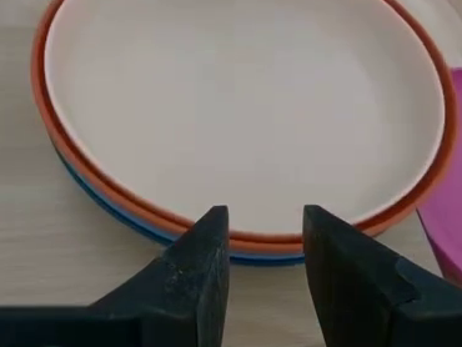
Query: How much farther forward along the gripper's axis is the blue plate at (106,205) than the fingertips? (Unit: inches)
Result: 1.8 in
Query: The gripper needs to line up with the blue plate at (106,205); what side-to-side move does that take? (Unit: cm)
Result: 6.0 cm to the left
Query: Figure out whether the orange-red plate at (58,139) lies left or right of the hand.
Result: left
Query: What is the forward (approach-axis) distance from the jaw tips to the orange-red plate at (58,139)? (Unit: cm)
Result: 5.0 cm
